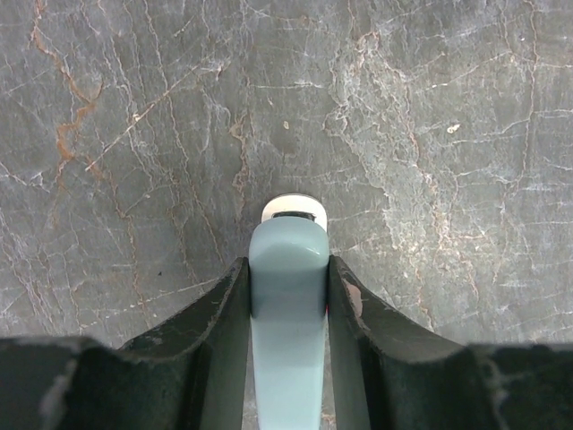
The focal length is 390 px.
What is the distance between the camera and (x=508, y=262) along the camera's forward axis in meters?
0.182

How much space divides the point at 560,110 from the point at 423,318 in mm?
113

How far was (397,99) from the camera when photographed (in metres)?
0.169

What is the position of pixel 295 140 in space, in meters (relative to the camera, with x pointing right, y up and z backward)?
(0.004, 0.034, -0.176)

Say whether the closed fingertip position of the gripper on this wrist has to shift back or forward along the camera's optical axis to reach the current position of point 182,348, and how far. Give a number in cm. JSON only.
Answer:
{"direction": "back", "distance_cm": 8.1}

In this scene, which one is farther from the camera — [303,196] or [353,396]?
[303,196]

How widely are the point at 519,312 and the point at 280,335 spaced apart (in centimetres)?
12.6

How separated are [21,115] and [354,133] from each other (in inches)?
6.07

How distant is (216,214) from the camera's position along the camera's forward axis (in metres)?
0.185

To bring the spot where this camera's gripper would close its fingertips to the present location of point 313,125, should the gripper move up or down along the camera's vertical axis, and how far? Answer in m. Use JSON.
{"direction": "up", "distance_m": 0.059}

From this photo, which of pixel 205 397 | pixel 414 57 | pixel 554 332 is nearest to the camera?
pixel 205 397

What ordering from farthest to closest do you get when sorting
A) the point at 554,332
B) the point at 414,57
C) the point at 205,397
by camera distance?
the point at 554,332
the point at 414,57
the point at 205,397

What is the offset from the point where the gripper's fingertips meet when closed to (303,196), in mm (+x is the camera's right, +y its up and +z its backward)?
(7, 28, -30)

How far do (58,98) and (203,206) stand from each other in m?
0.082

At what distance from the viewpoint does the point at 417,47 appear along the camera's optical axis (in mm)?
164

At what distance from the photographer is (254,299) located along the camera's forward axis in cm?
13.5

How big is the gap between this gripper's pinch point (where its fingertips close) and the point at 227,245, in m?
0.049

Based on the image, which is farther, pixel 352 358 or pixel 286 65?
pixel 286 65

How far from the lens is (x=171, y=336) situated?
0.076 metres

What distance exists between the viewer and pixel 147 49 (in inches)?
6.74

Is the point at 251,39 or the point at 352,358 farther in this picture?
the point at 251,39

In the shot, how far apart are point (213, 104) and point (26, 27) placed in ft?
0.292

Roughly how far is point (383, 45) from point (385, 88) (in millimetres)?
18

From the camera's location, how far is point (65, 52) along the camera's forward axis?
17.3 cm

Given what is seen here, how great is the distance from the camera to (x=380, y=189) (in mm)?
178

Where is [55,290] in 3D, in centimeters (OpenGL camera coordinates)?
(-11.8, -3.9, -20.0)

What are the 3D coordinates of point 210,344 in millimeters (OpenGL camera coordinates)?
(-14, -24, -72)
